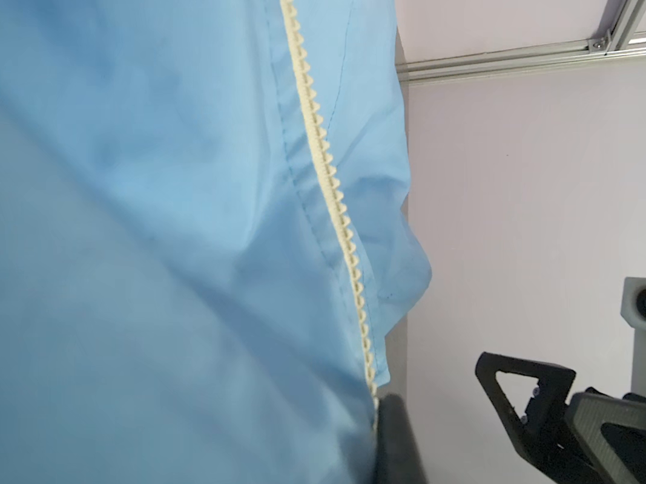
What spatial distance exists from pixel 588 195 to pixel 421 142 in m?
0.315

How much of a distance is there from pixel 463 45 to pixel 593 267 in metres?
0.450

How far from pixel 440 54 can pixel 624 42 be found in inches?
12.90

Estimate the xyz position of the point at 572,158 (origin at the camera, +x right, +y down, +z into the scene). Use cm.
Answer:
(46.1, -14.4, 70.3)

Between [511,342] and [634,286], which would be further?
[511,342]

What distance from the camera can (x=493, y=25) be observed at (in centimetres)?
68.9

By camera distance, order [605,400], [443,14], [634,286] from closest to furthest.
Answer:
[605,400], [634,286], [443,14]

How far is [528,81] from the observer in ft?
2.455

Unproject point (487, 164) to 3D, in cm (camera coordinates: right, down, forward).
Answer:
(31.8, -14.0, 74.6)

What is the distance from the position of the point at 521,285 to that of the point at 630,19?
45.9 cm

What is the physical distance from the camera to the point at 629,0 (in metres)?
0.576

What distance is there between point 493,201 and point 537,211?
7.7 cm

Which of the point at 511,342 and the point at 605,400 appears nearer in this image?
the point at 605,400

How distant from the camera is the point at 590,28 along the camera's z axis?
0.678 m

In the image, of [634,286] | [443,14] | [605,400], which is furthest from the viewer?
[443,14]

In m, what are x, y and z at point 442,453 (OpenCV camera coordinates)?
(0.199, 0.318, 0.693)

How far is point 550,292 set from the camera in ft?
2.238

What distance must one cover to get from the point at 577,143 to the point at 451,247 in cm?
29.5

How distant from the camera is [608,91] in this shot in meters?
0.699

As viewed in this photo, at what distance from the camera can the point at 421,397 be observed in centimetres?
71.2

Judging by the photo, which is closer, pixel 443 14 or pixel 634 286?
pixel 634 286

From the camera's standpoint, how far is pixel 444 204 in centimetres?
75.8

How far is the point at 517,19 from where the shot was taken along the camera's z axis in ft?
2.203
